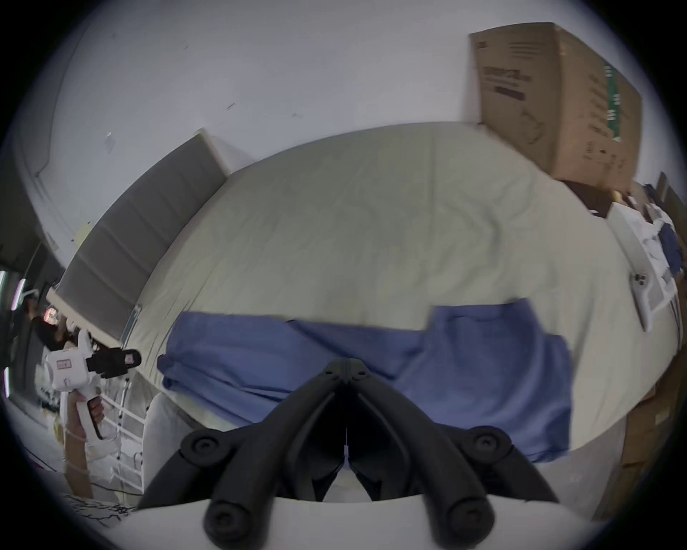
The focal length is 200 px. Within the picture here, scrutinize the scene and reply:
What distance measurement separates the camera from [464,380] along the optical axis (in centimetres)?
17.6

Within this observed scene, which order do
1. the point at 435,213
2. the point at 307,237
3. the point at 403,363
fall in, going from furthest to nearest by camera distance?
the point at 307,237
the point at 435,213
the point at 403,363

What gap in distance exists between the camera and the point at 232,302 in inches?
14.02

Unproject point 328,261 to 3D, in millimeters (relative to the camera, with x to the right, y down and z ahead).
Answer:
(-25, -24, 348)

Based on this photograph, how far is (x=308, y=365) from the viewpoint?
235mm

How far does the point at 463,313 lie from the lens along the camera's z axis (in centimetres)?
22.8

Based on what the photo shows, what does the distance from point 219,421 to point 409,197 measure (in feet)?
1.761

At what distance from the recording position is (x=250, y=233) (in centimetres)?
48.8

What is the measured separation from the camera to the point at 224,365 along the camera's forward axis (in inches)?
10.42

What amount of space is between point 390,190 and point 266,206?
14.14 inches

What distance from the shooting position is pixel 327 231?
1.308 feet

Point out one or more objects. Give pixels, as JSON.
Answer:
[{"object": "cardboard box", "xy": [550, 101]}]

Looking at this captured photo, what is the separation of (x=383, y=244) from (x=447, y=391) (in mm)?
243

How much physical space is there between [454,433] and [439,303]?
0.720ft

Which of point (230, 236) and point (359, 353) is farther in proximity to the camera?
point (230, 236)

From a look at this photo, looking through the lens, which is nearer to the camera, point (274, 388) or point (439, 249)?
point (274, 388)

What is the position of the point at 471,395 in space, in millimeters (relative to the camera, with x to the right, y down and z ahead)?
(135, 127, 162)

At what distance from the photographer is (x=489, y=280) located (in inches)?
9.55
